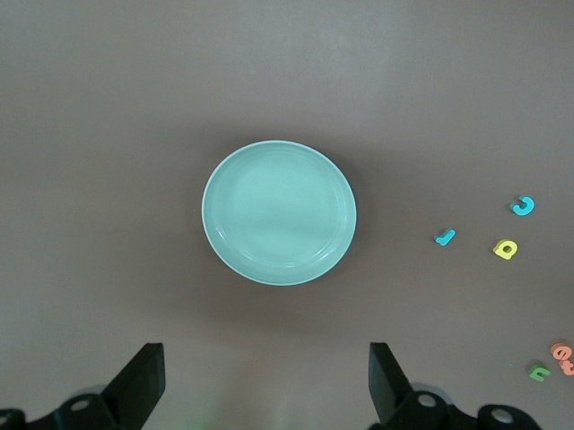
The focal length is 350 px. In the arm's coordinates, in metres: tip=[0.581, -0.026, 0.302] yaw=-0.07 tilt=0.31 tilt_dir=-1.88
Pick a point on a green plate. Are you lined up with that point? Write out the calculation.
Green plate: pixel (280, 212)
Spot straight below the gripper: (298, 177)
Gap right in the image ≈ -0.025 m
Gap up in the image ≈ -0.048 m
Image right, in the arm's axes = (cos(yaw), sin(yaw)) = (cos(-0.07), sin(-0.07)) = (0.998, -0.070)
Image up, in the arm's axes = (-sin(yaw), cos(yaw)) = (0.070, 0.998)
Move = gap right × image right + gap up × image up = -0.025 × (0.998, -0.070) + (-0.048) × (0.070, 0.998) = (-0.028, -0.046) m
Goal = tip + move = (0.581, -0.026) + (-0.028, -0.046) = (0.553, -0.072) m
Length of the move = √((-0.028)² + (-0.046)²) = 0.054 m
Lined up (within 0.02 m)? 0.054 ≥ 0.02, so no
